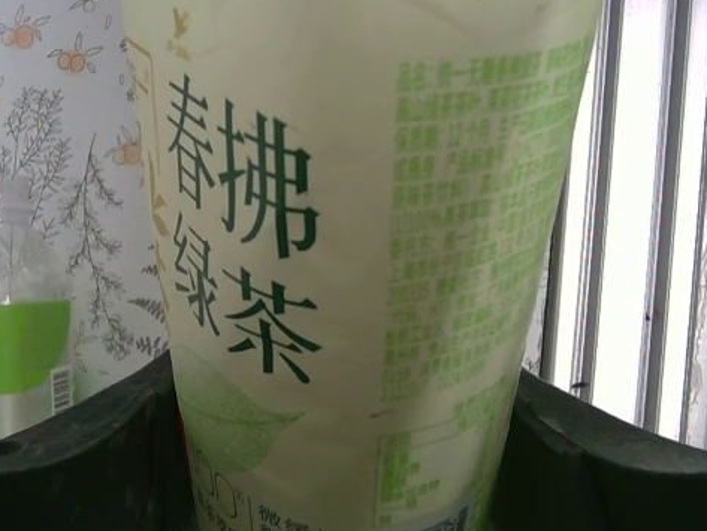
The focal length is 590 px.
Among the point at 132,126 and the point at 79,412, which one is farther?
the point at 132,126

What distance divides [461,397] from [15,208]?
1.055 ft

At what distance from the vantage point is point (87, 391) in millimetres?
310

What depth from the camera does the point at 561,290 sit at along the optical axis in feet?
0.915

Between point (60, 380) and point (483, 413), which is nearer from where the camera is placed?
point (483, 413)

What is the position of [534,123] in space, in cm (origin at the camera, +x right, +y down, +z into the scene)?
(1.7, -1.3, 5.5)

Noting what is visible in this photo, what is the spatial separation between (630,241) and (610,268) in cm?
1.5

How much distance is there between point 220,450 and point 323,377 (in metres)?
0.026

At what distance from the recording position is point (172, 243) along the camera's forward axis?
0.073 meters

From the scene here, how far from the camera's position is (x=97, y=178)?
1.019 ft

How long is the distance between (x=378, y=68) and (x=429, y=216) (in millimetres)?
15

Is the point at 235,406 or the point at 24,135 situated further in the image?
the point at 24,135

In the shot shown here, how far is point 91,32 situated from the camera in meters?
0.313

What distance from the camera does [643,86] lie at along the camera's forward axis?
27.6 centimetres

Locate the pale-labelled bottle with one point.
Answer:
(369, 249)

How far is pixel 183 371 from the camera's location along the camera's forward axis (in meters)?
0.082

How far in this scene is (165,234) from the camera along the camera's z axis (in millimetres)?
74

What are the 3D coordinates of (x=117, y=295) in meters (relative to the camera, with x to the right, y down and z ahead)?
(-0.126, 0.016, 0.308)
